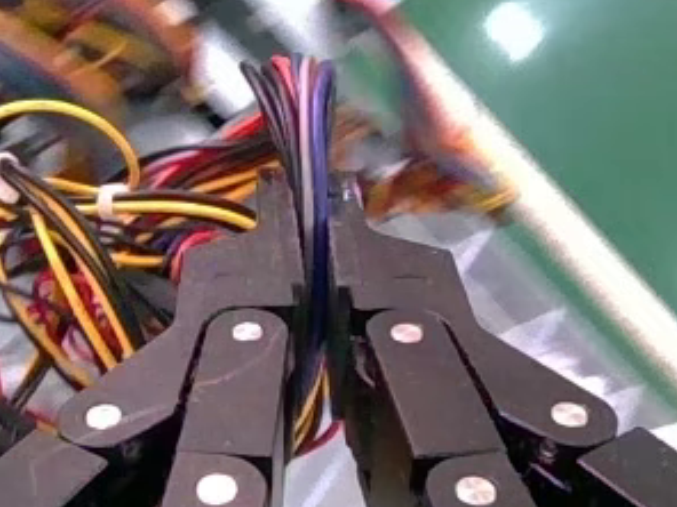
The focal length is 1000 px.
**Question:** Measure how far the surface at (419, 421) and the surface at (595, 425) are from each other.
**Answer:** about 18 mm

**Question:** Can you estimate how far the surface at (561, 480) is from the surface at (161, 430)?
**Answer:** about 41 mm

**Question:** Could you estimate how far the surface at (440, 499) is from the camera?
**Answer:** about 92 mm

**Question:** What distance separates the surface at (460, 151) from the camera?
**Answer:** about 552 mm

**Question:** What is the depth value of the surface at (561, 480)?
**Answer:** about 104 mm

